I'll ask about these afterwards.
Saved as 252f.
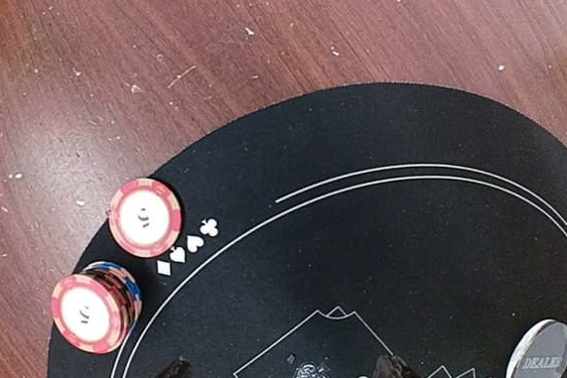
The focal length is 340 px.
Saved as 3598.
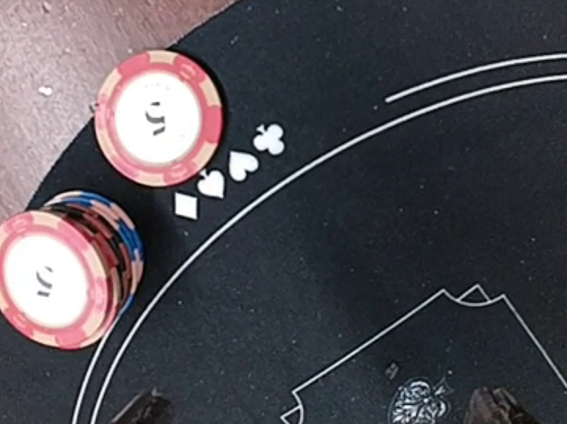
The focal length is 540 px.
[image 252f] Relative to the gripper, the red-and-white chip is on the left.
